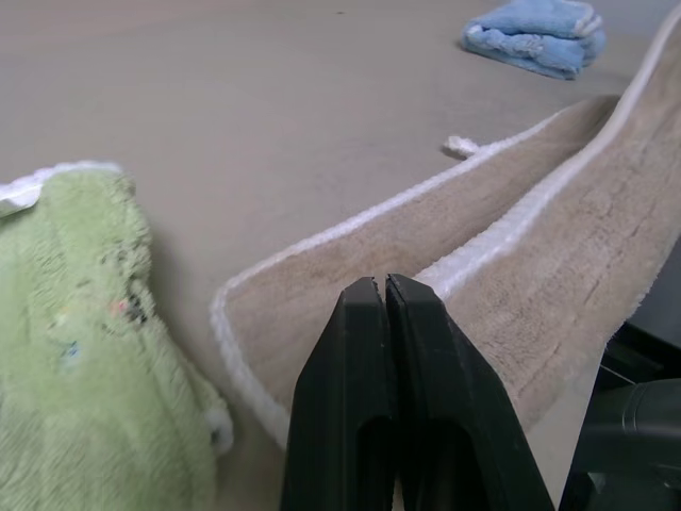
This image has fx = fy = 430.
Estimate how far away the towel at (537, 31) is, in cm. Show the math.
Actual size: about 15.8 cm
Endpoints: (478, 17), (602, 48)
Size in the image = sqrt((602 - 478)^2 + (48 - 17)^2) = 128 px
Depth = focal length * actual size / size in the image = 430 * 15.8 / 128 = 53.1 cm
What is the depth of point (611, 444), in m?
0.450
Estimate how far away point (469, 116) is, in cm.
38.4
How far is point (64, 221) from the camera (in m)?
0.165
